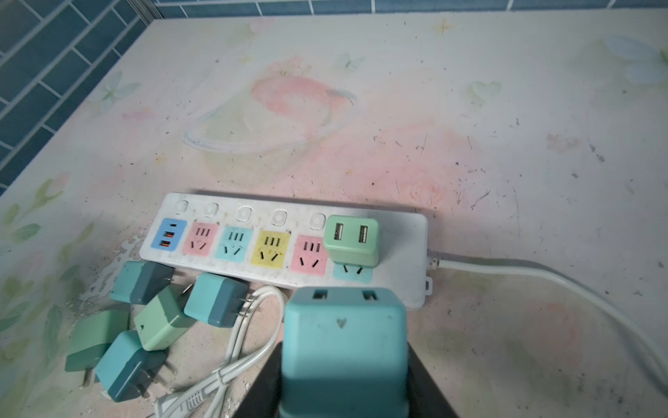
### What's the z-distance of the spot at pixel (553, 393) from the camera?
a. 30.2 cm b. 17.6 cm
b

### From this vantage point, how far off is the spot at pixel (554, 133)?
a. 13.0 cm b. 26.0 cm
b

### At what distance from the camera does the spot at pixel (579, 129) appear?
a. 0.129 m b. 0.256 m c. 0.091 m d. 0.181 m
b

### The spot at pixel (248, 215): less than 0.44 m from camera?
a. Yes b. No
a

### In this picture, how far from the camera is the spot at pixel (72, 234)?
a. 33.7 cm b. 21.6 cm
a

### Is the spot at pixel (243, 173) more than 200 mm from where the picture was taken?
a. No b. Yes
b

